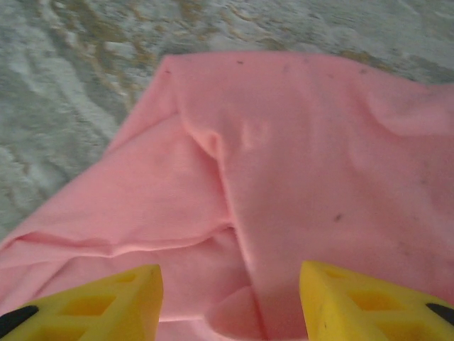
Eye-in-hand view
need to line up on the pink cloth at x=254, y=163, how much each way
No need to be exact.
=> Right by 10 millimetres; up by 23 millimetres.
How far should the end effector advance along its axis to be level with the pink cloth? No need to be exact.
=> 40 millimetres.
